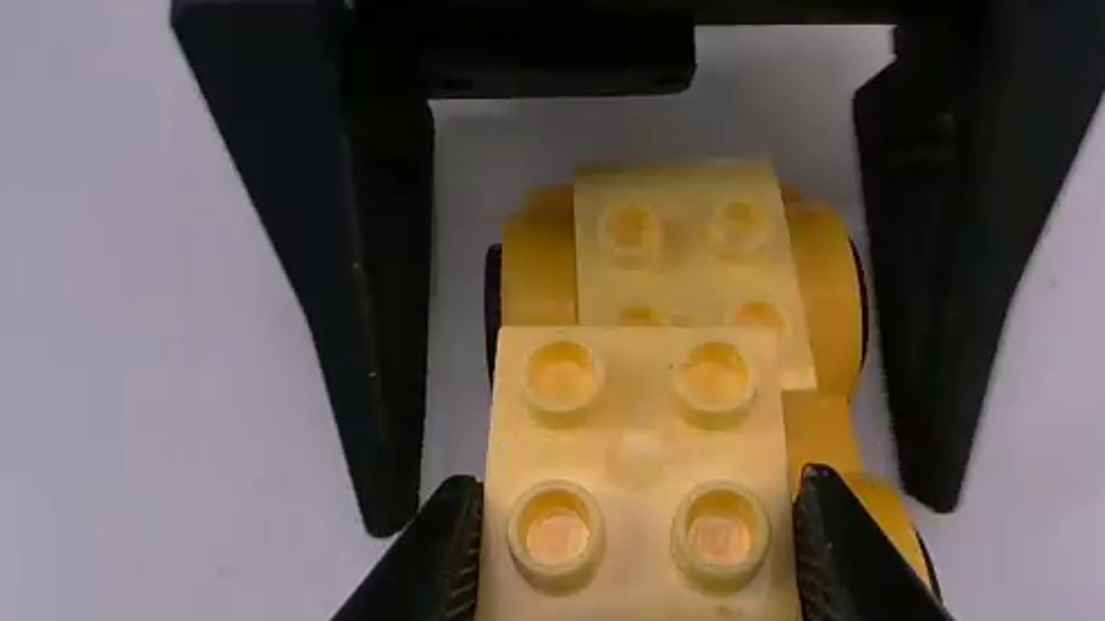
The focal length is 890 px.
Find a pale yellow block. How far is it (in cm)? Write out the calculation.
Position in the image: (685, 244)
Edge pixels: (577, 283), (795, 273)
Size in pixels = sqrt((795 - 577)^2 + (283 - 273)^2) = 218 px
Physical size: about 3.1 cm
Distance from the camera = focal length * physical size / size in pixels = 890 * 3.1 / 218 = 12.7 cm
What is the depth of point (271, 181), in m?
0.115
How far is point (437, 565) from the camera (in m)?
0.075
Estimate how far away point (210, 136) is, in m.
0.187
